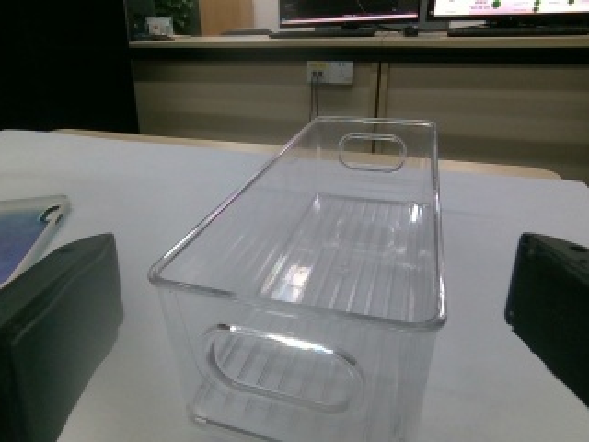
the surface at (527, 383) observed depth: 190 mm
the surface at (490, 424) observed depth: 172 mm
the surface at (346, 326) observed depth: 120 mm
